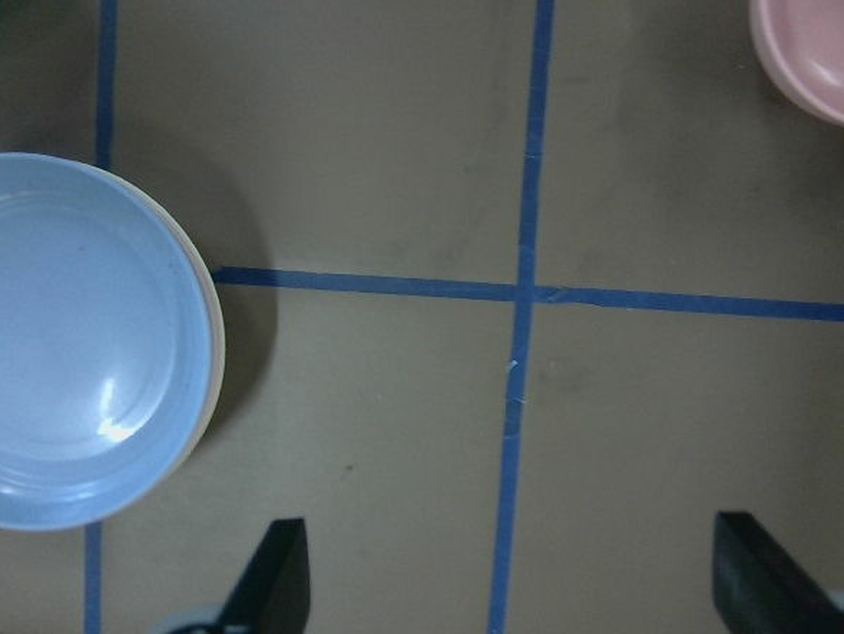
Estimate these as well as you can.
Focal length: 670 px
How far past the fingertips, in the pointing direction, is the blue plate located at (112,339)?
8.9 inches.
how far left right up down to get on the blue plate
Left 8.3 inches, then up 0.2 inches.
